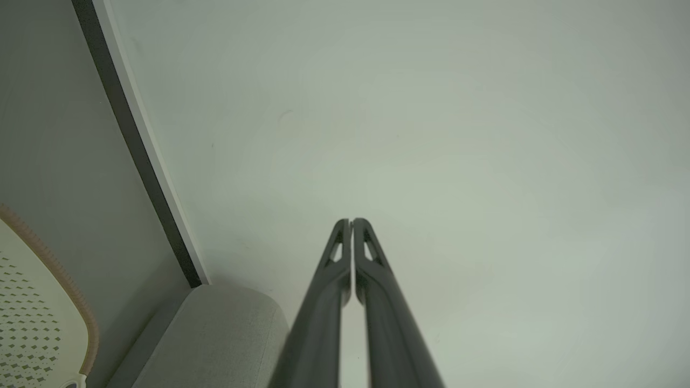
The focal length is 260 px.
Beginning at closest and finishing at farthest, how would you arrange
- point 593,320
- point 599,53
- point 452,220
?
point 599,53, point 452,220, point 593,320

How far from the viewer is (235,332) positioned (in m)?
0.580

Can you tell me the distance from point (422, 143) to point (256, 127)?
1.210 ft

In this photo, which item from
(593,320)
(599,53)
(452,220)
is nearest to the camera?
(599,53)

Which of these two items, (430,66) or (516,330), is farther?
(516,330)

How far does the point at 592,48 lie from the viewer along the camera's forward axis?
47.9 centimetres

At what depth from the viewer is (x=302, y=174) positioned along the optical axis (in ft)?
2.086

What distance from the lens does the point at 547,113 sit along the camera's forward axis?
1.792 ft

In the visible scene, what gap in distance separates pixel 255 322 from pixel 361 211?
1.213 ft

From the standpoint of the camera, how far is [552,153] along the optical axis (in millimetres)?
591

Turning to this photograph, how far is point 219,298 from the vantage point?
65.4cm

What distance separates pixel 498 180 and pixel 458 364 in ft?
2.764

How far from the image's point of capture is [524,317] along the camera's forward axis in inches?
34.90

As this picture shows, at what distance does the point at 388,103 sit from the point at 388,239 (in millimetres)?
363

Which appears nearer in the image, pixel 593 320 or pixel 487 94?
pixel 487 94

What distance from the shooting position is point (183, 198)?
67.6 cm

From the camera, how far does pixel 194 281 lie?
0.821 m

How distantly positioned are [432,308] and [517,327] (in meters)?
0.332

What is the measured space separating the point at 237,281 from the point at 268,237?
22.0cm

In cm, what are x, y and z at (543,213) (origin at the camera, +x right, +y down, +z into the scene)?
(51.7, 2.0, 67.5)

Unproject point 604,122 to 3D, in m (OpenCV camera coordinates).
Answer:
(0.564, -0.181, 0.548)

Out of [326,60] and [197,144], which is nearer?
[326,60]

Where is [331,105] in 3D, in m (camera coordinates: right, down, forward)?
(-0.026, -0.209, 0.551)
